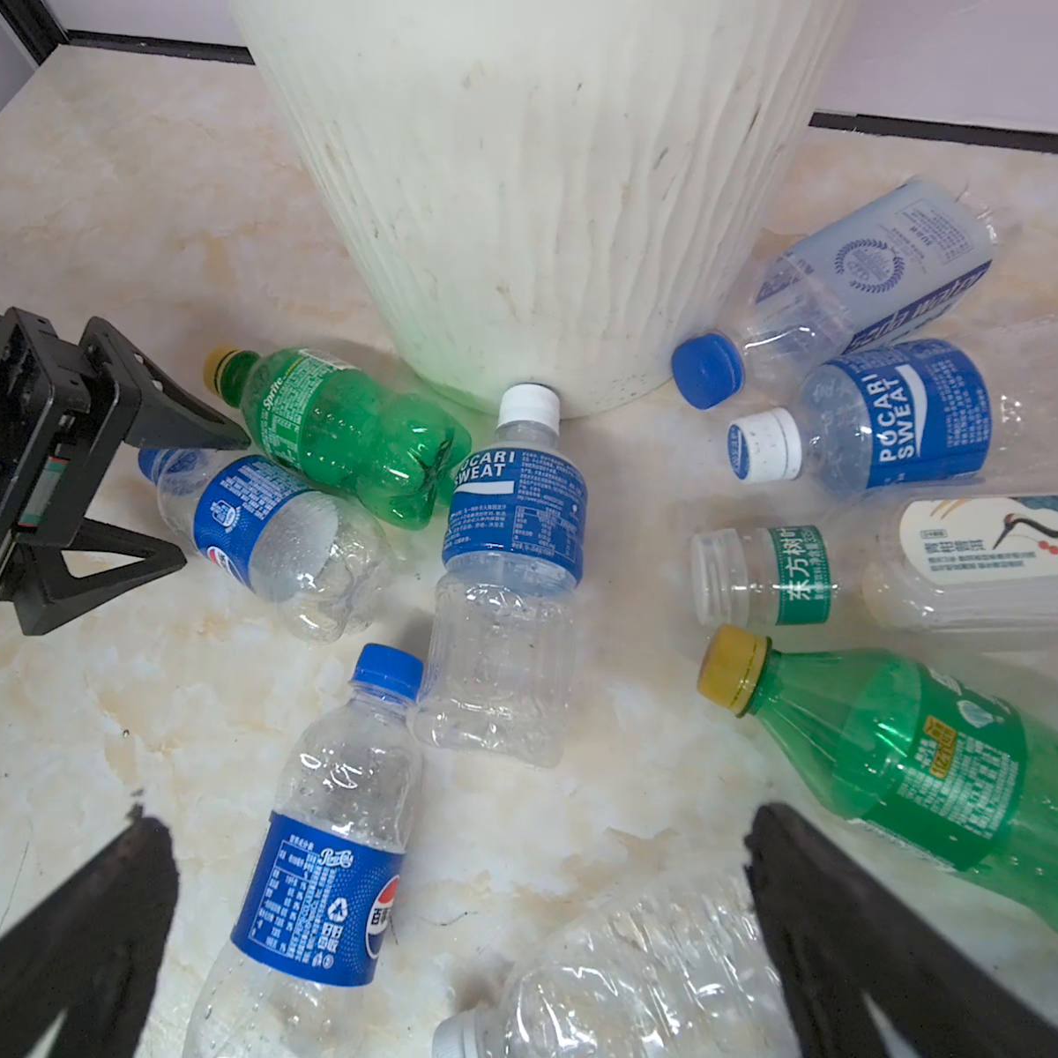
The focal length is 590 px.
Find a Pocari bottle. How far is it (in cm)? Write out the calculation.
Location: (514, 549)
Edges: (442, 557), (579, 582)
Size in pixels = √((579 - 442)² + (582 - 557)²) = 139 px
Physical size ≈ 6.0 cm
Distance from the camera = focal length · physical size / size in pixels = 590 · 6.0 / 139 = 25.5 cm
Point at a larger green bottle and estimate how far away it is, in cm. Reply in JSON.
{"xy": [994, 787], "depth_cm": 18.8}
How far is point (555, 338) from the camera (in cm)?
26.3
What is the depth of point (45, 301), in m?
0.441
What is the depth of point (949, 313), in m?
0.321
